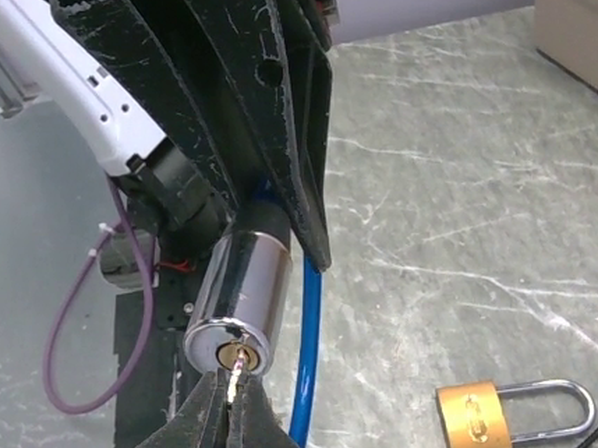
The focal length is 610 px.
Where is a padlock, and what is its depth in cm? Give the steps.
Position in the image: (480, 436)
Endpoints: (444, 425), (593, 401)
Size in pixels = √((593 - 444)² + (425 - 401)²) = 151 px
Physical size ≈ 11.8 cm
Depth = focal length × physical size / size in pixels = 610 × 11.8 / 151 = 47.7 cm
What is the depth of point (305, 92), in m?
0.210
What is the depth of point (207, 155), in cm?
19.7
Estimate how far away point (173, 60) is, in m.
0.171
